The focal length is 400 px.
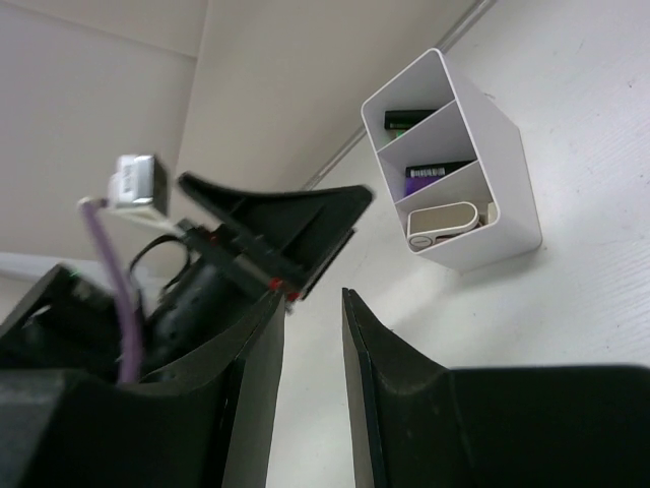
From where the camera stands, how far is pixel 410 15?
1.748 feet

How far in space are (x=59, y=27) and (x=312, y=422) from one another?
0.591 m

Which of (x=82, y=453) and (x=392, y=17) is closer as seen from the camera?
(x=82, y=453)

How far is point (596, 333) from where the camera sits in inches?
11.67

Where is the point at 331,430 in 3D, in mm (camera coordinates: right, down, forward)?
(6, 224, 489)

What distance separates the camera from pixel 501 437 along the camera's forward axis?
3.0cm

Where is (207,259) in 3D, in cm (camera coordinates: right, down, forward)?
(-7.4, 0.8, 24.7)

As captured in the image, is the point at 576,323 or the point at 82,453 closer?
the point at 82,453

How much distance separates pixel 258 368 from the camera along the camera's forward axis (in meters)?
0.098

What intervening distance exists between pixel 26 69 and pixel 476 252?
61.4 cm

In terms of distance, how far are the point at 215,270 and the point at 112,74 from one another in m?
0.458

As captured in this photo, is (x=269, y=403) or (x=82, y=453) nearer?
(x=82, y=453)

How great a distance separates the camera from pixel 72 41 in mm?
508

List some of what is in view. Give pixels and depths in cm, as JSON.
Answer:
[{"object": "box", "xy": [456, 173], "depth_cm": 33.6}]

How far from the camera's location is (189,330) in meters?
0.247

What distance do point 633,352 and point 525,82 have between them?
0.283m

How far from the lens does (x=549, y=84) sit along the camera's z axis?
1.287 feet

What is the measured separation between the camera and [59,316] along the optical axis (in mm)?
215
